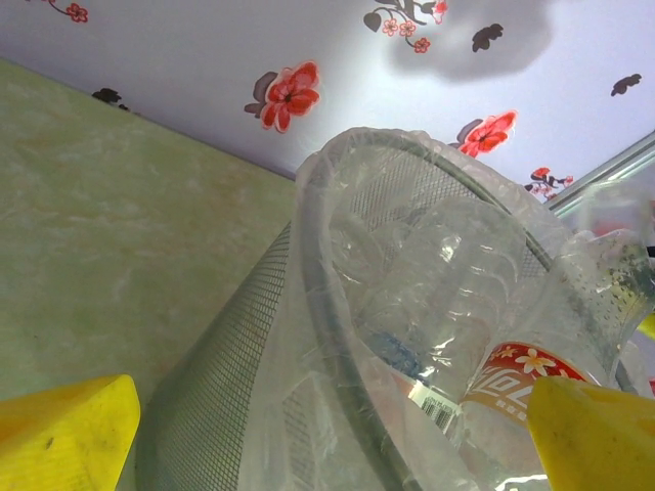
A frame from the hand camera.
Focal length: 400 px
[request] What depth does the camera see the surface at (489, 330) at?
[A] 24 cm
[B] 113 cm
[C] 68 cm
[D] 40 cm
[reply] [A] 24 cm
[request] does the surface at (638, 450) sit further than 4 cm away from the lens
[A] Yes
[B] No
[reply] [A] Yes
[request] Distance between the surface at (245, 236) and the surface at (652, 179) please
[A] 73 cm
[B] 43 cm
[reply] [A] 73 cm
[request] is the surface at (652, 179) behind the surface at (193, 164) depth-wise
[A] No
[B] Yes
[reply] [B] Yes
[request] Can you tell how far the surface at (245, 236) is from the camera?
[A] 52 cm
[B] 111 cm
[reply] [A] 52 cm
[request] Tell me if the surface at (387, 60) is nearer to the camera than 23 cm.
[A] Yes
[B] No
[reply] [B] No
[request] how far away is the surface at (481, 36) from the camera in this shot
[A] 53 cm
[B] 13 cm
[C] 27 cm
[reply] [A] 53 cm
